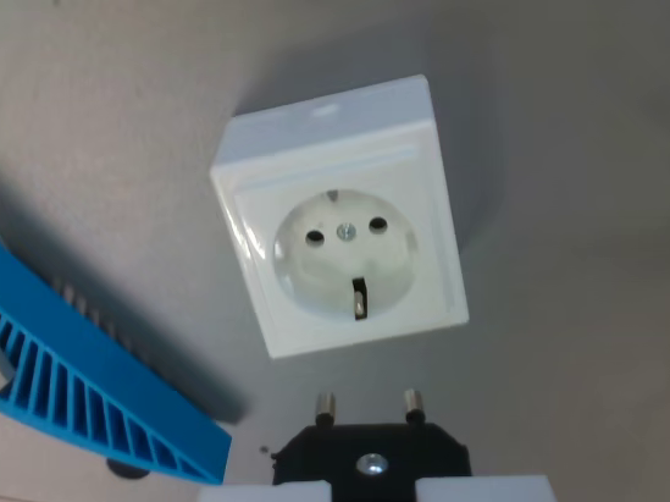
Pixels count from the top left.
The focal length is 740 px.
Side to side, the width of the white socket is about 57 mm.
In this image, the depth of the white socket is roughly 189 mm.
